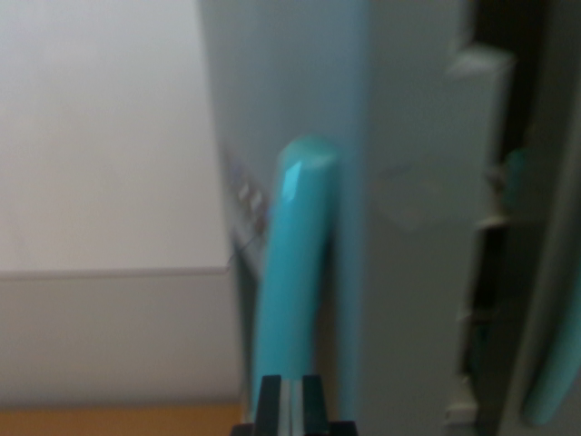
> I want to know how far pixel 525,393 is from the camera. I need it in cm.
approx. 40.2 cm
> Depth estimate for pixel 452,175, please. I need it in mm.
approx. 167 mm
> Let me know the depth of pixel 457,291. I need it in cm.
approx. 19.5 cm
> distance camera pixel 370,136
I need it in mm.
approx. 149 mm
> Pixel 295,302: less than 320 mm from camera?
yep
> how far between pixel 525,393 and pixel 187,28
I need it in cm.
approx. 37.4 cm
